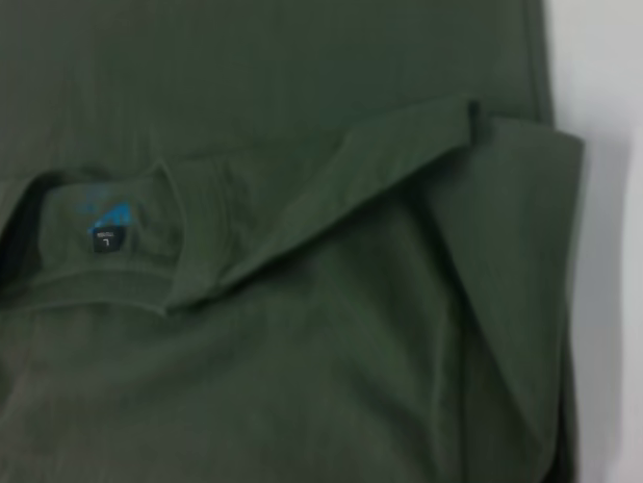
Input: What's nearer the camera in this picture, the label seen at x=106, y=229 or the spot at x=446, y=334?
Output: The spot at x=446, y=334.
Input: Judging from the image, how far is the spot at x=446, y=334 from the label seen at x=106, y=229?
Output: About 20.4cm.
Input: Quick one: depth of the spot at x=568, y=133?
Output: About 25.0cm.
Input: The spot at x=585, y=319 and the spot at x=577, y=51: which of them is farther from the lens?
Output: The spot at x=577, y=51.
